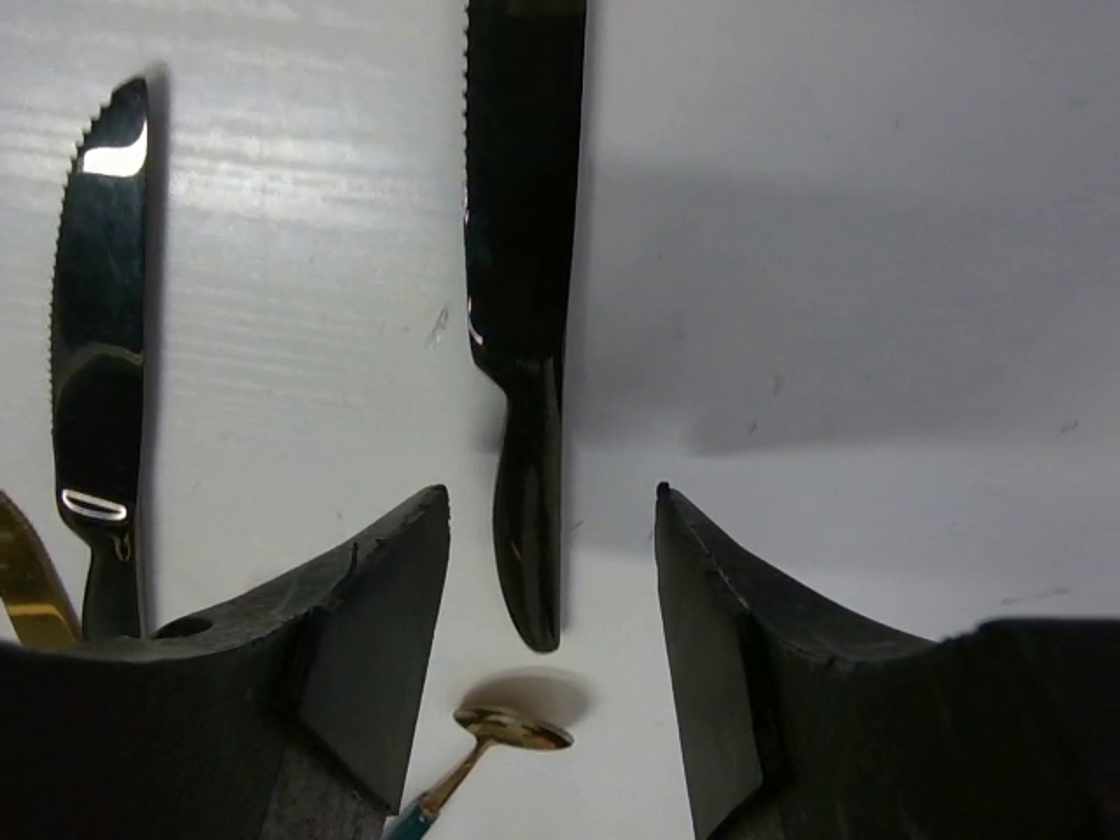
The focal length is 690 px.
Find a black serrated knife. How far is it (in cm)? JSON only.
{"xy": [522, 42], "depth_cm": 10.5}
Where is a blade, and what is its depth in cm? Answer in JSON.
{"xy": [37, 602], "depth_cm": 19.7}
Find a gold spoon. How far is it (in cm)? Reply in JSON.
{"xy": [496, 725], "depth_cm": 23.1}
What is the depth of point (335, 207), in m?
0.123
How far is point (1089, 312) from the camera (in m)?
0.134
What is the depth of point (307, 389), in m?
0.149
